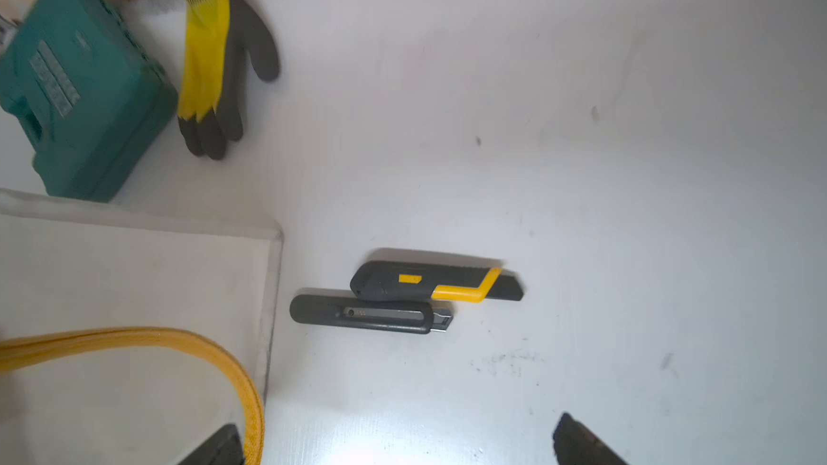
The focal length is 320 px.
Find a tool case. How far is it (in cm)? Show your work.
Location: (80, 91)
Edges: (33, 153), (126, 24)
Apparent span = √((126 − 33)² + (153 − 24)²) = 159 px
Physical span ≈ 18.6 cm
Distance = focal length × physical span ÷ apparent span = 320 × 18.6 ÷ 159 = 37.4 cm
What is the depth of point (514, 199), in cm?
28.5
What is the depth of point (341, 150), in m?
0.336
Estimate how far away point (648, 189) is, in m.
0.258
